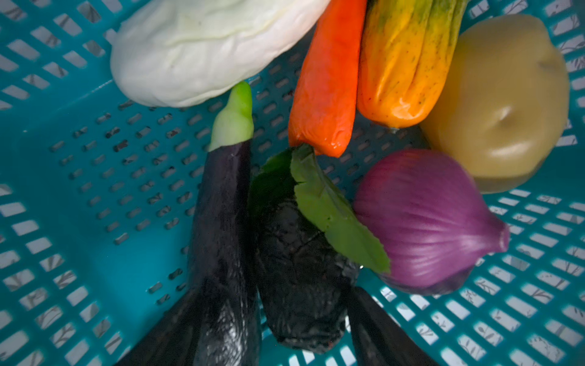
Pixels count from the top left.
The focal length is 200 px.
Q1. How is the food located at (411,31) positioned relative to the gripper's fingertips? Answer with x, y, z in inches, where the camera axes are x right, y up, z forward.
A1. [2.6, 4.7, 0.1]

Q2. from the fingertips to the eggplant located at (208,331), what's the x, y, z offset in inches? axes are x right, y up, z forward.
A2. [-1.0, -0.2, -0.4]

